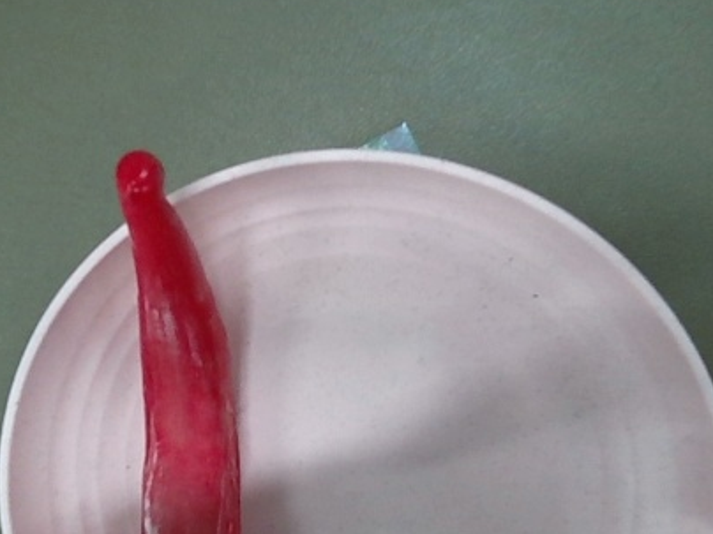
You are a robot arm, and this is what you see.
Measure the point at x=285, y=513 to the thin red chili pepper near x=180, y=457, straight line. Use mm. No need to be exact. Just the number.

39

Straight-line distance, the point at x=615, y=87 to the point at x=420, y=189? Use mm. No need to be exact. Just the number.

60

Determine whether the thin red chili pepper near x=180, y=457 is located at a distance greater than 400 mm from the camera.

No

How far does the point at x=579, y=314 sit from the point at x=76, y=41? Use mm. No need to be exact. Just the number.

160

